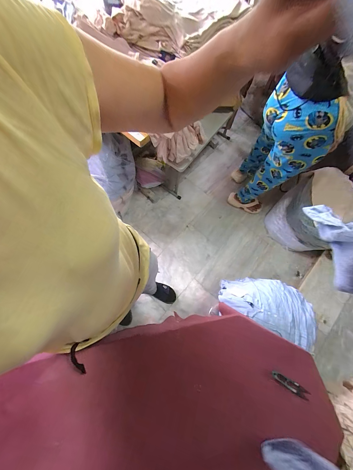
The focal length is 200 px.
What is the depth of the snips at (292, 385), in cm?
54.4
